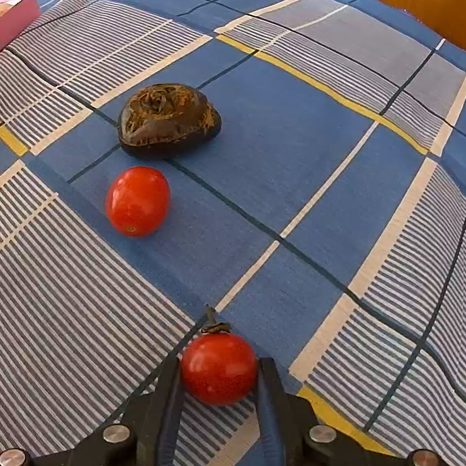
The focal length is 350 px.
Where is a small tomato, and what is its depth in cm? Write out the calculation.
Location: (220, 368)
Endpoints: (190, 341), (247, 395)
Apparent span = √((247 − 190)² + (395 − 341)²) = 79 px
True span ≈ 2.6 cm
Depth = focal length × true span / apparent span = 350 × 2.6 / 79 = 11.5 cm
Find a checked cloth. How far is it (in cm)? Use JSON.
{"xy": [394, 198], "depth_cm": 15.8}
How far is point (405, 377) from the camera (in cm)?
12.4
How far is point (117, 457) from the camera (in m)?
0.070
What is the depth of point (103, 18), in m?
0.216
